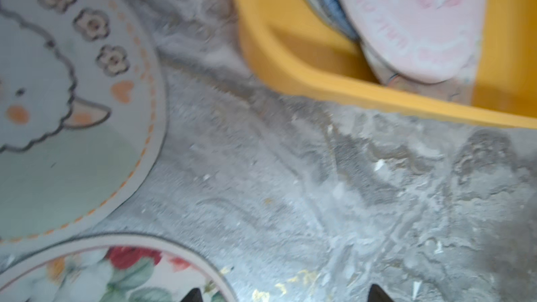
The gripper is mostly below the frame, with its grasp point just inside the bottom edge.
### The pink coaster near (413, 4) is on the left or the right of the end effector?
right

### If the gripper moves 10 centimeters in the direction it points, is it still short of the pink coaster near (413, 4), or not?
yes

